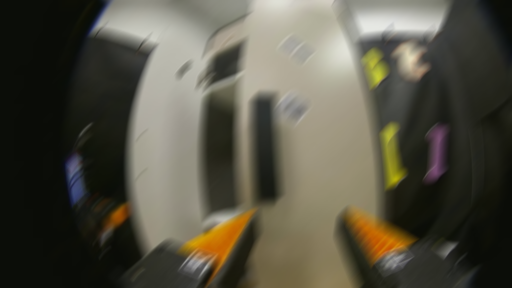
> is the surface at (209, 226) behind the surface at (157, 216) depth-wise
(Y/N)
Y.
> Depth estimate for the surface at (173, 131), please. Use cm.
54.2
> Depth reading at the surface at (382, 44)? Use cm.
86.0
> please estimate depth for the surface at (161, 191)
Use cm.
47.7
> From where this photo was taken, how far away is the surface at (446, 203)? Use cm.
59.5
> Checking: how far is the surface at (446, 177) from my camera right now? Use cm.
62.1
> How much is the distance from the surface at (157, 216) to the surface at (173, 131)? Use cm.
27.3
